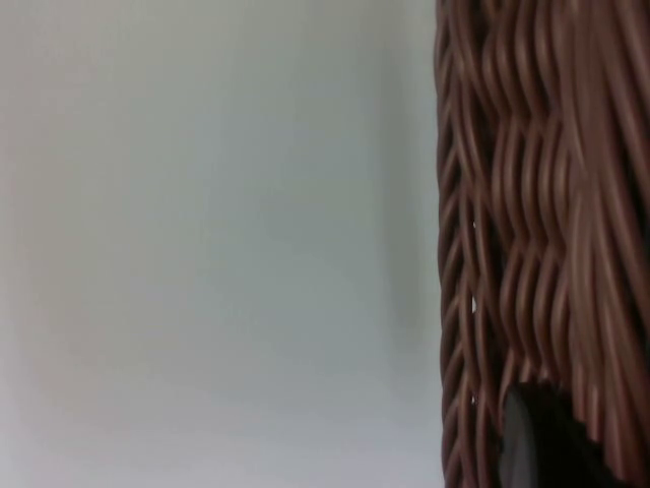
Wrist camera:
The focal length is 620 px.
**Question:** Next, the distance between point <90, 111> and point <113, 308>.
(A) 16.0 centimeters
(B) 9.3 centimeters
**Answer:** (B) 9.3 centimeters

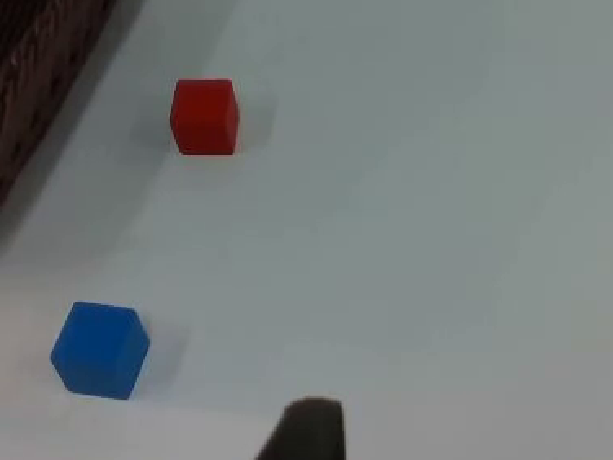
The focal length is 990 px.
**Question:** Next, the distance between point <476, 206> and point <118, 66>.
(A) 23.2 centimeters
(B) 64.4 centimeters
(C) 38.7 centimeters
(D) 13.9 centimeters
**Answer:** (A) 23.2 centimeters

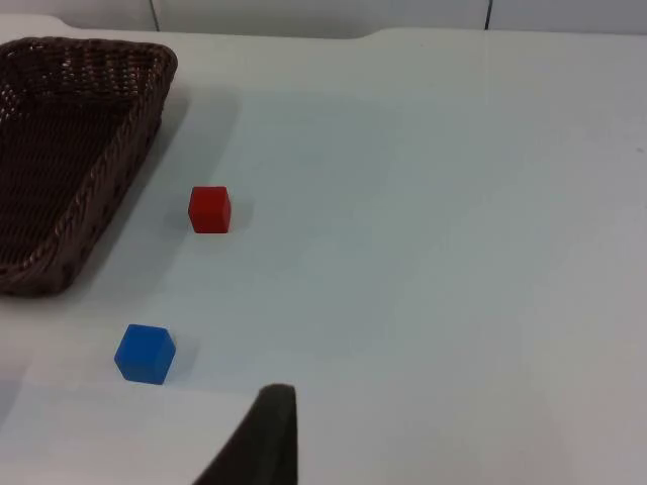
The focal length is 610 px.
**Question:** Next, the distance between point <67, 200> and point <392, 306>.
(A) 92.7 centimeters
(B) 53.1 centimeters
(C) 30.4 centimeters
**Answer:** (C) 30.4 centimeters

